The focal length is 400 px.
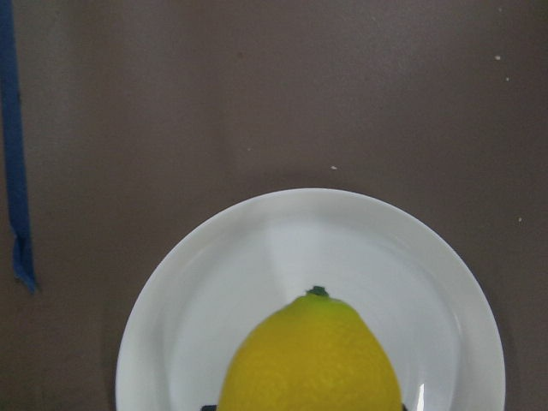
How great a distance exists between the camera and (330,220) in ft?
0.690

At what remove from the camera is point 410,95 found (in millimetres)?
229

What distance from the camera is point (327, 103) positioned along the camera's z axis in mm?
225

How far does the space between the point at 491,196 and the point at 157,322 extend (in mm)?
196

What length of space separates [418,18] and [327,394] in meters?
0.211

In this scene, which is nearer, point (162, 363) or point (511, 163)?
point (162, 363)

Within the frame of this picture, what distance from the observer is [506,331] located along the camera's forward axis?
0.220 meters

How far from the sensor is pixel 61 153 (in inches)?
8.34

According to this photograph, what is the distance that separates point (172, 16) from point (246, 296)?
0.161m

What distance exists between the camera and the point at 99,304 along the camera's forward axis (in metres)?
0.205

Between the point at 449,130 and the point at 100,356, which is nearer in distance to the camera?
the point at 100,356

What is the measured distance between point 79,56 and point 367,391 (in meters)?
0.219

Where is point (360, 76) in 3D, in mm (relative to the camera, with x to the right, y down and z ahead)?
(49, -75, 228)

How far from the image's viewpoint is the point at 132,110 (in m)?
0.217

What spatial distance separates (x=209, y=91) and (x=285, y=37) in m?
0.054

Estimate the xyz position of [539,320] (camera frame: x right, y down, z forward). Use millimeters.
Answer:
(149, 64, 222)

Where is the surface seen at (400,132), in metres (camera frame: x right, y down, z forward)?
(0.072, -0.043, 0.227)

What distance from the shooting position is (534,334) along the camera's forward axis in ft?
0.726

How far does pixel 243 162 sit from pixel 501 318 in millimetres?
168

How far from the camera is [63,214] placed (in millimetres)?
208
